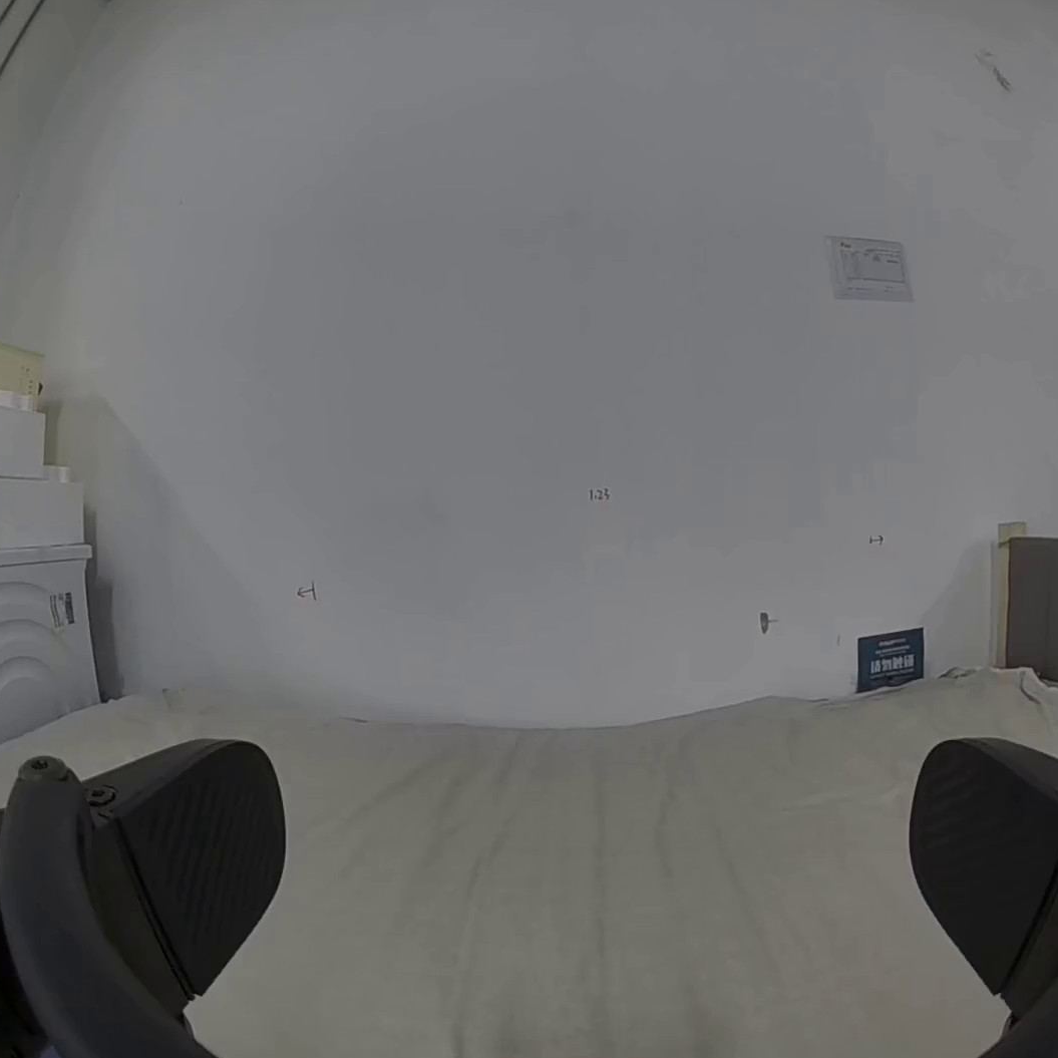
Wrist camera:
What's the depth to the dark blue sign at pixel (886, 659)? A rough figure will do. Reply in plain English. I'd say 1.13 m.
